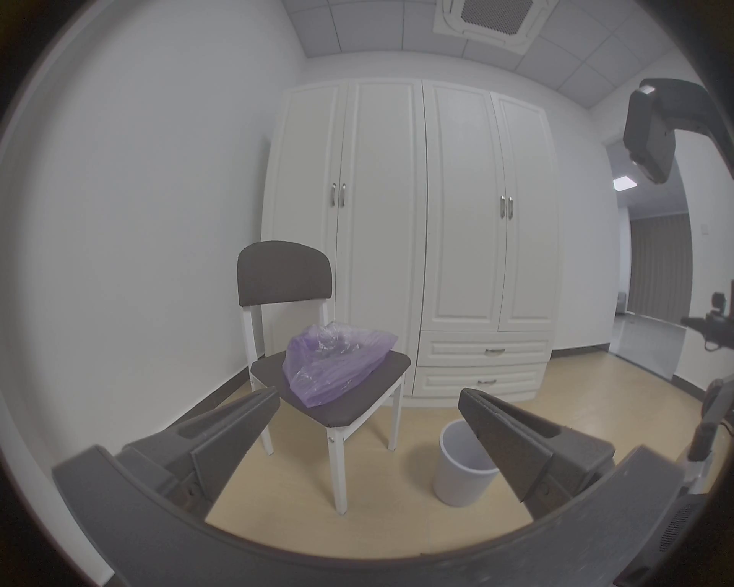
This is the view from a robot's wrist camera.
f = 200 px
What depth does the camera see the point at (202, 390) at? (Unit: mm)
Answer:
729 millimeters.
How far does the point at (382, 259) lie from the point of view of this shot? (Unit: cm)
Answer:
86.2 centimeters.
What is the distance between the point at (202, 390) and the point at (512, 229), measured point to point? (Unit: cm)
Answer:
167.8 centimeters.
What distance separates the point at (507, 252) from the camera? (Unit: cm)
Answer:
80.4 centimeters.
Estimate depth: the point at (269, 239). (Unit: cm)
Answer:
89.4 centimeters.
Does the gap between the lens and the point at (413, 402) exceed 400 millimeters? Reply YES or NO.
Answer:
YES.
